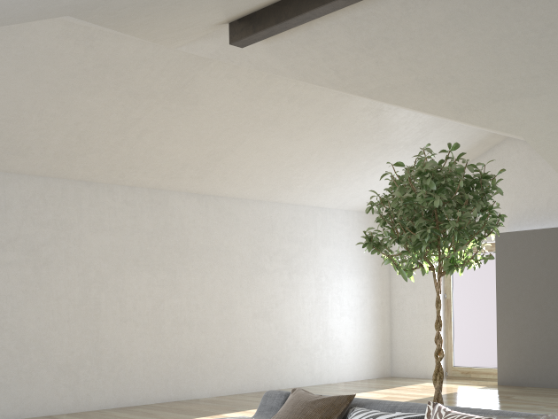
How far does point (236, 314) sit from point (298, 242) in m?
1.65

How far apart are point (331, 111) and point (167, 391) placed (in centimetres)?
412

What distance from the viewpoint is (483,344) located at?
12.1 meters

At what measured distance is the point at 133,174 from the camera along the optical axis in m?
9.86

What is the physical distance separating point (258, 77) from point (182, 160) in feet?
5.65

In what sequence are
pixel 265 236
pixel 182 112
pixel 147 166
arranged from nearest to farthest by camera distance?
pixel 182 112 < pixel 147 166 < pixel 265 236

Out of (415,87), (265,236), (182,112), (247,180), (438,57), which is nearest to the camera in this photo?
(438,57)

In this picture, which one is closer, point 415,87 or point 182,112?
point 415,87

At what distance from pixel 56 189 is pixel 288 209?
3722 millimetres

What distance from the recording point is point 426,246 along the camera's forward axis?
161 inches

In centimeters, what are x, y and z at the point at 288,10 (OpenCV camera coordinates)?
(8, -157, 659)

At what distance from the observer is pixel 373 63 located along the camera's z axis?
23.6 ft

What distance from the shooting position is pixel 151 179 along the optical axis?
10.1m

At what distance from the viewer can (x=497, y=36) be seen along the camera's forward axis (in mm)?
6411

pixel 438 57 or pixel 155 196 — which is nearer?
pixel 438 57

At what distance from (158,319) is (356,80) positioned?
434 cm

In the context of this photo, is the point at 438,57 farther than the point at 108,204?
No

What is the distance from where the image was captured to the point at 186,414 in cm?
880

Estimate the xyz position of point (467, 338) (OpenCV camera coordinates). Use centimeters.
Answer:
(301, 205, 1236)

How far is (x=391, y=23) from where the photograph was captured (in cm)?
662

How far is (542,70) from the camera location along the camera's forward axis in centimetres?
663

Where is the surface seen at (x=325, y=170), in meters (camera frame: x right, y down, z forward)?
(0.66, -0.54, 11.24)

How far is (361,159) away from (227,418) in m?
7.42
